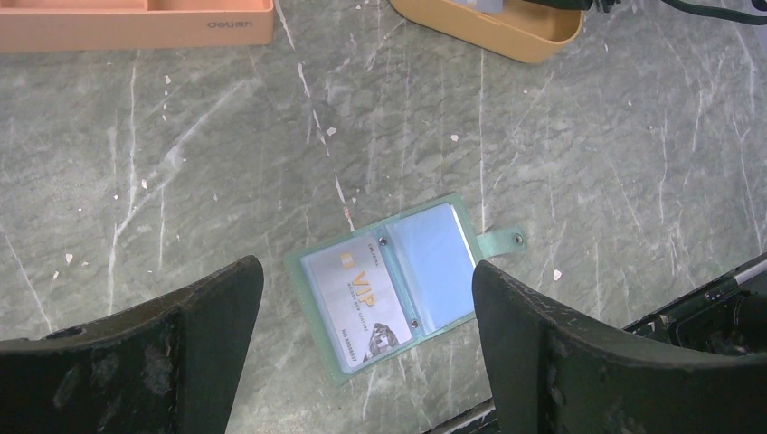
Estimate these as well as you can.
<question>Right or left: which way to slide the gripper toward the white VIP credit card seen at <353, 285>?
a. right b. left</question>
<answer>b.</answer>
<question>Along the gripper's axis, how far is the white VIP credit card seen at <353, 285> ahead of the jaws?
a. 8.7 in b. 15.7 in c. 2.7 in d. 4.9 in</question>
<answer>c.</answer>
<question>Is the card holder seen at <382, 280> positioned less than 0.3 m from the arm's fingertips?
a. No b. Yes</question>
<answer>b.</answer>
